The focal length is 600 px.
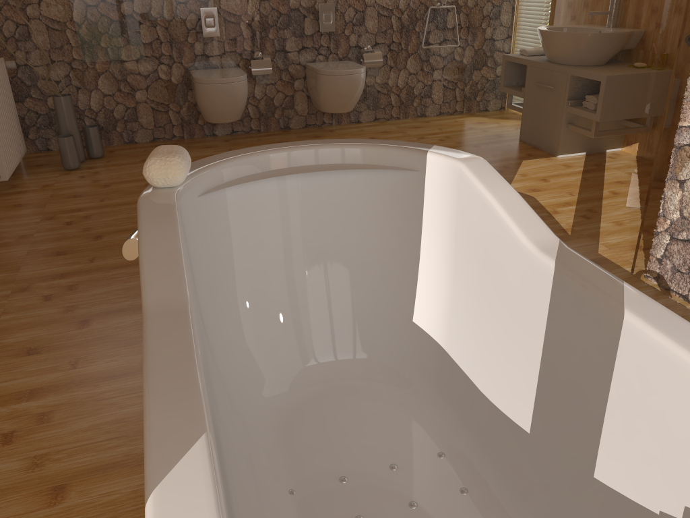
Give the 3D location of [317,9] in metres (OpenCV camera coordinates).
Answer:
(-0.21, -1.89, 4.52)

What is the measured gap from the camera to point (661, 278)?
2286 millimetres

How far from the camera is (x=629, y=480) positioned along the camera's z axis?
1.04 meters

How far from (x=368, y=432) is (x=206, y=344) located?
50cm

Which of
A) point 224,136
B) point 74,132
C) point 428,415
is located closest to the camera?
point 428,415

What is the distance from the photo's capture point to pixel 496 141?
4372mm

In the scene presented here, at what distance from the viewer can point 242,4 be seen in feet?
14.3

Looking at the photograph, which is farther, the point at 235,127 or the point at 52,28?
the point at 235,127

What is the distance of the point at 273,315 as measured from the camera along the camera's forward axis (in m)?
1.73

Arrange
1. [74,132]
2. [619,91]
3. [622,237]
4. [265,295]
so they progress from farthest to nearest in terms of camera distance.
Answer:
[74,132] > [619,91] > [622,237] > [265,295]

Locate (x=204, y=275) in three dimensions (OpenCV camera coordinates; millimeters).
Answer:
(-355, 42, 1508)

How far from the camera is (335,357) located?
179 centimetres

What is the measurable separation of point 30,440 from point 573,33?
3594 mm

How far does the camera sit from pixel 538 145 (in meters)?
4.17

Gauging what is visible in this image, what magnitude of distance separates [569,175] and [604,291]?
2.74 m

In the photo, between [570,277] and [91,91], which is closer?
[570,277]

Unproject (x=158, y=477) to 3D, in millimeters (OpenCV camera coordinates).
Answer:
(-221, 258, 708)

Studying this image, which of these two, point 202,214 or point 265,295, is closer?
point 202,214

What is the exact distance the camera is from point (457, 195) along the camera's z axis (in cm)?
154

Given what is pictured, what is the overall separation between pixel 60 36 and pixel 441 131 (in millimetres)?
2820

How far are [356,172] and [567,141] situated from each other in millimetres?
2702

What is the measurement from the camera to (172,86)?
443 centimetres

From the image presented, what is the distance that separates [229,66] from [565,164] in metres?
2.53
